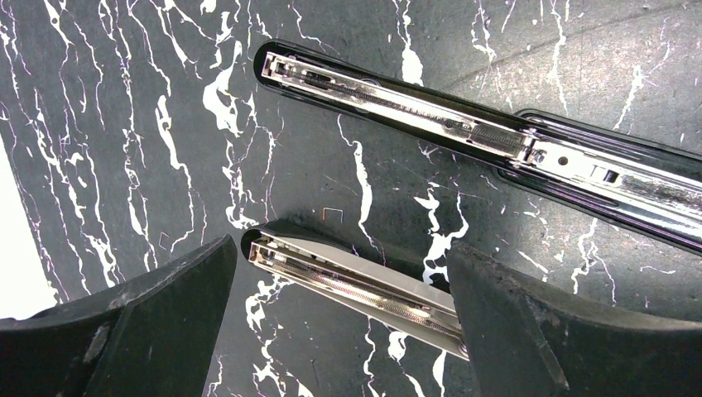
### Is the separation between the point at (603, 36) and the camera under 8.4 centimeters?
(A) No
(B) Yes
A

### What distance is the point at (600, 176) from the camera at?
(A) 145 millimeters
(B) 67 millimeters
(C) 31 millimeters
A

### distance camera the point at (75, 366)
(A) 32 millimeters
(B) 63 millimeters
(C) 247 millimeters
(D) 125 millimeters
B

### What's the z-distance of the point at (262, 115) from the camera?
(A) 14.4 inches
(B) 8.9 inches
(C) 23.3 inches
B

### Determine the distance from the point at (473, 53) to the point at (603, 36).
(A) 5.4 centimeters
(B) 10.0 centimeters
A

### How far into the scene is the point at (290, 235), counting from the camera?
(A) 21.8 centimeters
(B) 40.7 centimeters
A

